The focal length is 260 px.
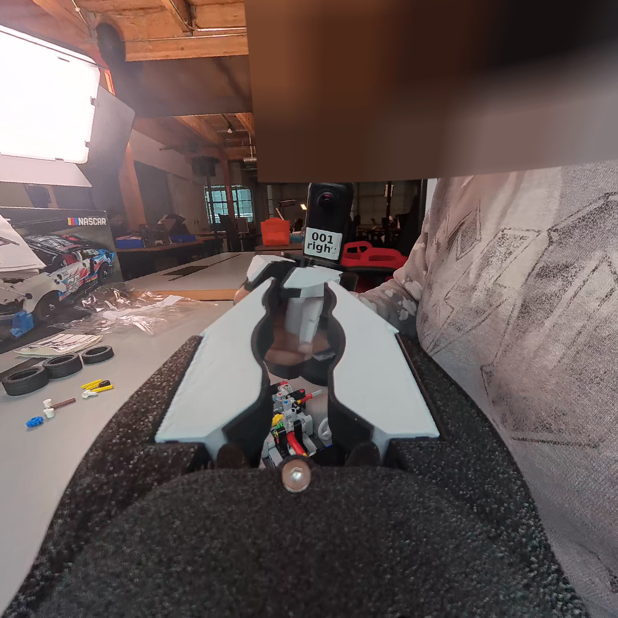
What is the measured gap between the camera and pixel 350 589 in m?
0.039

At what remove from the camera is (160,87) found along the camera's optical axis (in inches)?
137.48

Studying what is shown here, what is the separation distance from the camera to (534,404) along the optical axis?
4.74 inches

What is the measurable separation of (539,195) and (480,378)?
109mm

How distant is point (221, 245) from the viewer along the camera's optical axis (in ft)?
15.042

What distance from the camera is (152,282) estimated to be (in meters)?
0.899

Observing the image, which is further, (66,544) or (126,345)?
(126,345)

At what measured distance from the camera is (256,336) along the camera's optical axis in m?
0.094

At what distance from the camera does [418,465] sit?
0.057 meters

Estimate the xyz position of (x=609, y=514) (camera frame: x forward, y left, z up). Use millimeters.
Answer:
(97, -112, -77)

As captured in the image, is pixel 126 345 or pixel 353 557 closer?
pixel 353 557

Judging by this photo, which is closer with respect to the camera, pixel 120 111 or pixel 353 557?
pixel 353 557

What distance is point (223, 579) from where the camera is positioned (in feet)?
0.129

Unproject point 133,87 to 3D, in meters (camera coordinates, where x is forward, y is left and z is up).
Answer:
(3.471, 2.351, 2.963)

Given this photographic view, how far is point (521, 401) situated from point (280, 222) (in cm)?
298.6

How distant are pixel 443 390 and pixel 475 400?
0.117m

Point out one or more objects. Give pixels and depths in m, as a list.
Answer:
- lego model (290, 424): 0.237 m
- worktop (51, 467): 0.247 m
- box (63, 254): 0.578 m

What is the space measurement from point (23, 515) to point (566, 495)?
0.357m
